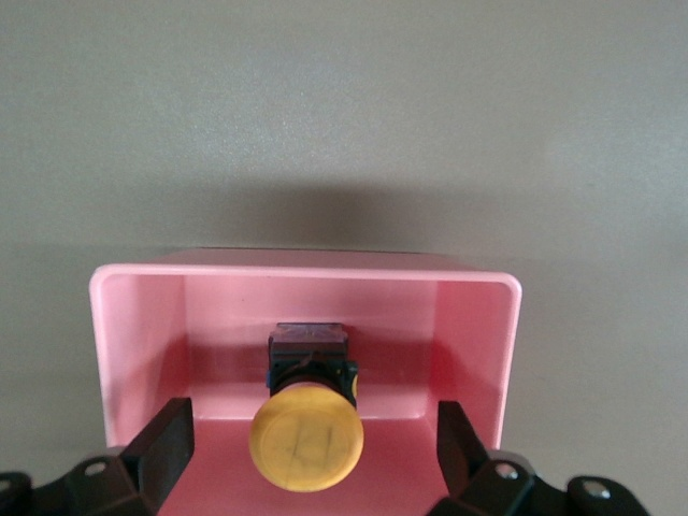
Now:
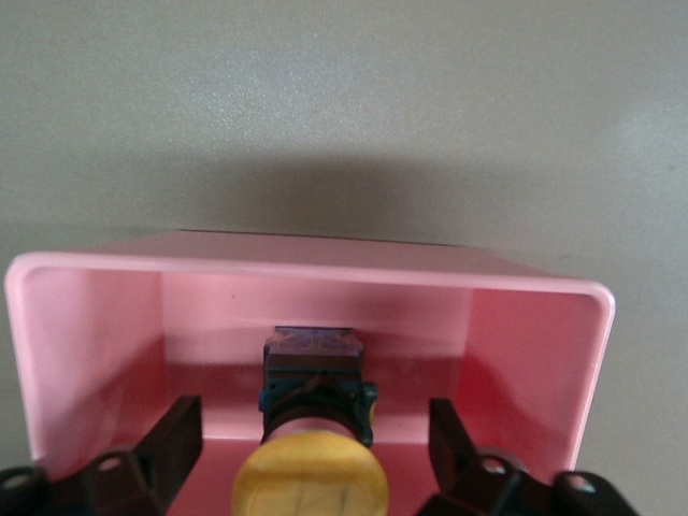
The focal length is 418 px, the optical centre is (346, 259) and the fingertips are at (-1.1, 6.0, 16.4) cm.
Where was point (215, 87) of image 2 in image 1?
[225, 135]
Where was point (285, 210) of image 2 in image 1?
[284, 229]
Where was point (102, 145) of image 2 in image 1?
[138, 183]
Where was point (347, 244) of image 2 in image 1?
[333, 253]
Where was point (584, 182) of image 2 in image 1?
[521, 199]
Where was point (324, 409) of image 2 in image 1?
[315, 377]
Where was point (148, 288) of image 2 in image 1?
[176, 292]
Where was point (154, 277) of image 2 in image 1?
[179, 283]
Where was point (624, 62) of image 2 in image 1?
[546, 104]
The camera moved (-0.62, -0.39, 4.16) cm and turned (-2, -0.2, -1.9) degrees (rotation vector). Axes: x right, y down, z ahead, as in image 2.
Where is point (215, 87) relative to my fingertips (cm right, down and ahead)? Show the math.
Same point in image 1: (225, 135)
Lens distortion: small
Corrected for the turn = (225, 135) rotated by (2, 0.2, 1.9) degrees = (230, 115)
Parallax in y = 115 - 87 = 28 px
Pixels from centre = 115 - 259 = -144 px
Depth = (focal length × move down - pixels from centre × move ahead) / parallax = (418 × (-0.39) - (-144) × 4.16) / 28 = (-163.02 - (-599.04)) / 28 = 436.02 / 28 = 15.6 cm
Right of the camera = (x - centre x) × depth / focal length = (215 - 346) × 15.6 / 418 = -4.9 cm
Down from the camera = (y - centre y) × depth / focal length = (87 - 259) × 15.6 / 418 = -6.4 cm
From the fingertips = (right, down, depth) - fingertips = (-4.9, -6.4, 15.6) - (-1.1, 6.0, 16.4) = (-3.8, -12.4, -0.8) cm
If I closed now, would that point be between the fingertips? no
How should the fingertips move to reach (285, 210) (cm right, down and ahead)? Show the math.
Same point in image 1: (284, 229)
Lens distortion: small
Corrected for the turn = (284, 229) rotated by (2, 0.2, 1.9) degrees = (287, 212)
Parallax in x = 287 - 285 = 2 px, too small to triangulate
Depth ≈ 16.4 cm
Right of the camera = (x - centre x) × depth / focal length = (285 - 346) × 16.4 / 418 = -2.4 cm
Down from the camera = (y - centre y) × depth / focal length = (210 - 259) × 16.4 / 418 = -1.9 cm
From the fingertips = (right, down, depth) - fingertips = (-2.4, -1.9, 16.4) - (-1.1, 6.0, 16.4) = (-1.3, -7.9, 0.0) cm
If I closed now, would that point be between the fingertips? no
